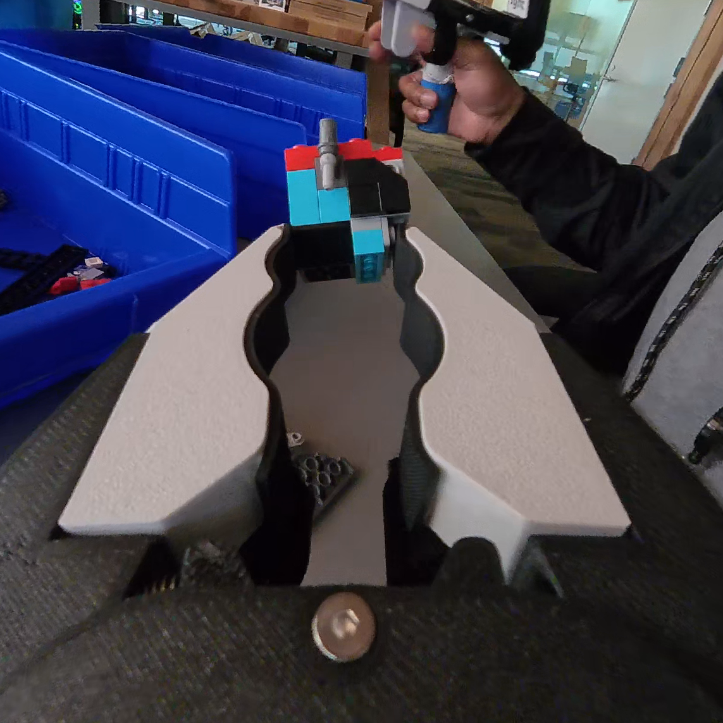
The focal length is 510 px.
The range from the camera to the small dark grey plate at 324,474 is 228 mm.
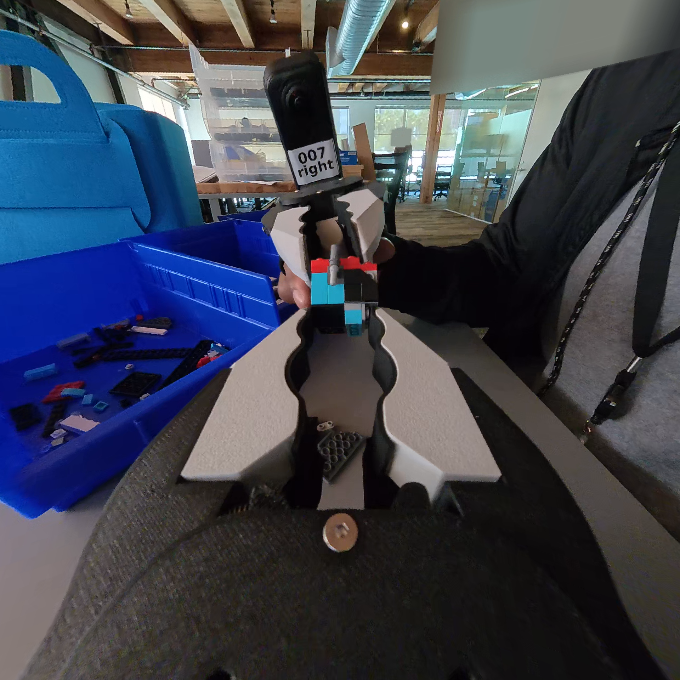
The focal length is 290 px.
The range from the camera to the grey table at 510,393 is 284 mm.
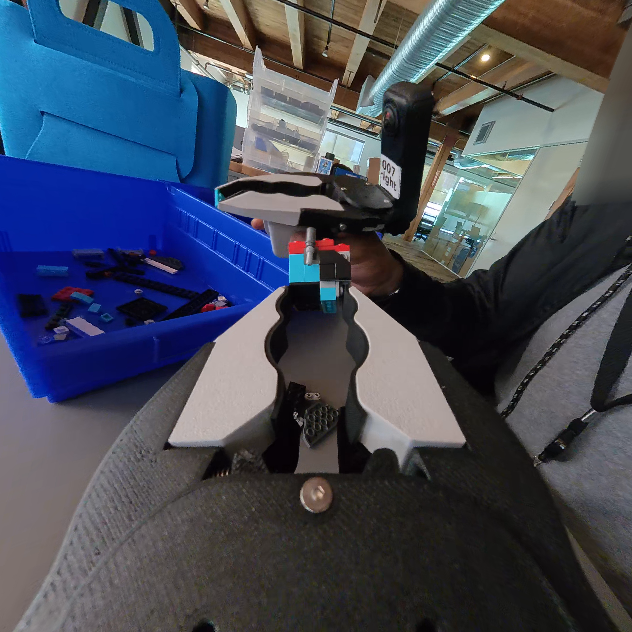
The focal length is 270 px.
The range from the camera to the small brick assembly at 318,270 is 132 mm.
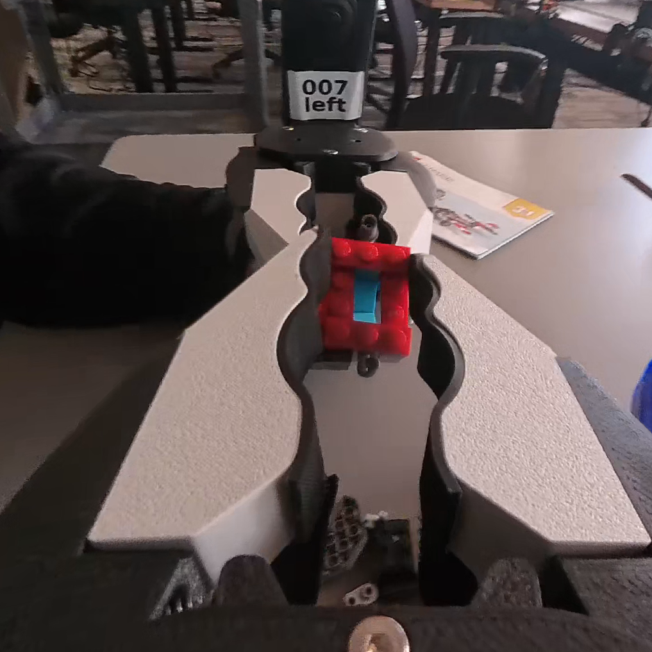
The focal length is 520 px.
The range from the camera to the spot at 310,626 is 55 mm.
